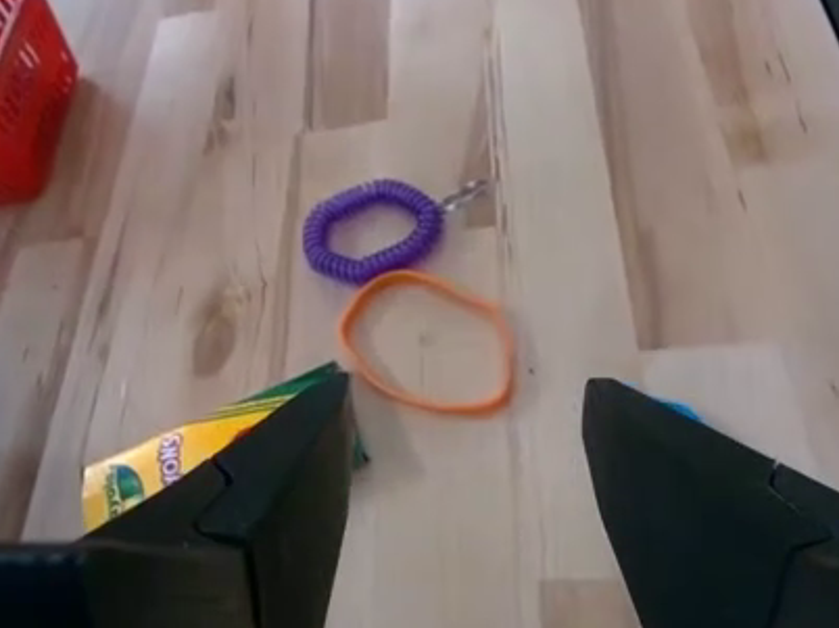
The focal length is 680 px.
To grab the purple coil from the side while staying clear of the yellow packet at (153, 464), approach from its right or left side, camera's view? right
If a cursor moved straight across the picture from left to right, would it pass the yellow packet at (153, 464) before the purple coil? yes
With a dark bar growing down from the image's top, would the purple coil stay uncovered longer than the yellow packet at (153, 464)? no
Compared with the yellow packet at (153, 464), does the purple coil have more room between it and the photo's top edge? no
